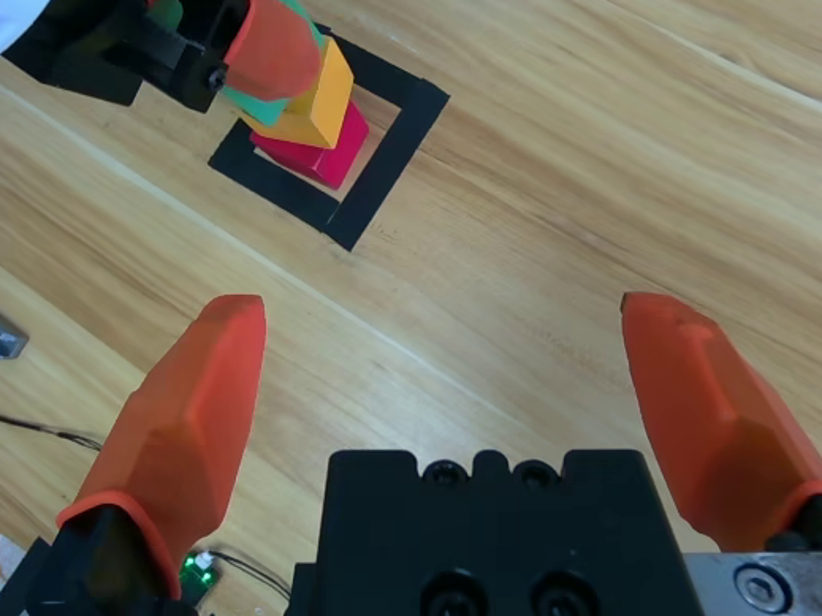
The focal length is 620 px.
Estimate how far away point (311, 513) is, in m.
0.32
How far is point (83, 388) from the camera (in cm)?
35.1
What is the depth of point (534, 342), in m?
0.32
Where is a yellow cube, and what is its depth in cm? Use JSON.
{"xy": [312, 117], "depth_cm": 26.4}
